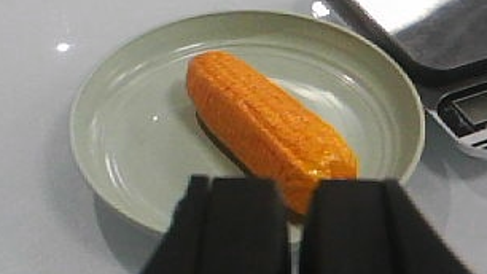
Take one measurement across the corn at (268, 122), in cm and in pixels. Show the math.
Physical size ≈ 4.4 cm
Endpoints: (237, 159), (292, 96)
Apparent size = √((292 - 237)² + (159 - 96)²) = 84 px
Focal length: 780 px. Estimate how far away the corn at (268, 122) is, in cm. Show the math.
Distance from the camera = focal length × physical size / apparent size = 780 × 4.4 / 84 = 40.9 cm
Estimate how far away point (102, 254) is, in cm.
39.0
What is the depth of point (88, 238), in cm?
39.7
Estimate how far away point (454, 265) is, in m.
0.089
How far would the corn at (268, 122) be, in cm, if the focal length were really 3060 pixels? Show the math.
Distance from the camera = focal length × physical size / apparent size = 3060 × 4.4 / 84 = 160.3 cm
